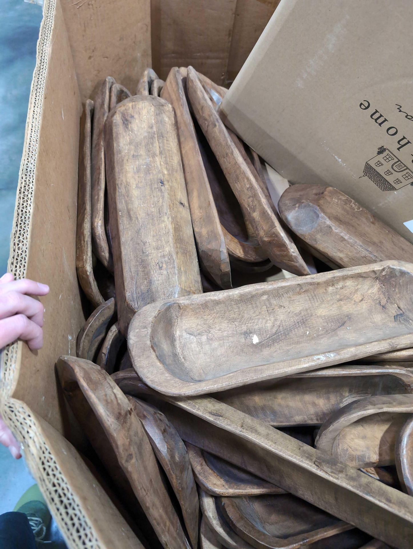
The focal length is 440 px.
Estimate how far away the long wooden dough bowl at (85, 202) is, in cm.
63.8
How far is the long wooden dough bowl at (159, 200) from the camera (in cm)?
60.2
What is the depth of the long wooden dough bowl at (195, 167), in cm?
64.2
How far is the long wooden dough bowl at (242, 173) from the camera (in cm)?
62.2
